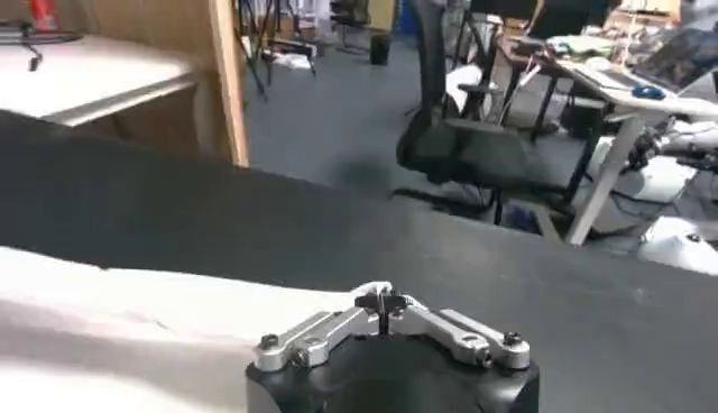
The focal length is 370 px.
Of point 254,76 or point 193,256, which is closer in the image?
point 193,256

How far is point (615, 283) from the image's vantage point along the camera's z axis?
39.4cm

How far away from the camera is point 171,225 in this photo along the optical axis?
0.409 m

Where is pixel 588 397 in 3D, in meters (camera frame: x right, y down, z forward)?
(0.175, 0.144, 0.279)

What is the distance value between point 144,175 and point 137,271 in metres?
0.216

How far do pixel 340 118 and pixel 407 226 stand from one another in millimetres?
2835

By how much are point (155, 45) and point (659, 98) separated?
1.781m

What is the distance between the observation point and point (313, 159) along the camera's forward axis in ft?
8.132

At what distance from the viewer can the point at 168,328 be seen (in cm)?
28.0

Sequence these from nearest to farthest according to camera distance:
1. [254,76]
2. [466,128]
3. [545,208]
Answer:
[466,128] → [545,208] → [254,76]

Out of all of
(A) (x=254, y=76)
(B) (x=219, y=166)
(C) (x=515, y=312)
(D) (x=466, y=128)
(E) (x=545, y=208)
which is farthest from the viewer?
(A) (x=254, y=76)

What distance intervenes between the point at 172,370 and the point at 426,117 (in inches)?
52.74

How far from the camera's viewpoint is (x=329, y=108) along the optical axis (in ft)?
10.953

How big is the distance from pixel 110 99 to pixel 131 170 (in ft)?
1.392

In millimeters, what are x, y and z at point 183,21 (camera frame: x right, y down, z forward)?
(-633, -670, 1283)

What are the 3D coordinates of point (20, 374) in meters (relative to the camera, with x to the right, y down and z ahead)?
(-0.231, 0.111, 0.246)

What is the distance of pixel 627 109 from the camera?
46.34 inches

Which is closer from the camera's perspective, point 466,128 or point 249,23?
point 466,128

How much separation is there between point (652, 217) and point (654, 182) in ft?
0.757

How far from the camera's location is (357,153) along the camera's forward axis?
262.8cm

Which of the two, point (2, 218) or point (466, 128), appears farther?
point (466, 128)

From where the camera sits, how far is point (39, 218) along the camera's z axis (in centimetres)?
39.6

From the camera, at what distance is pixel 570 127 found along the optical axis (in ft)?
10.801
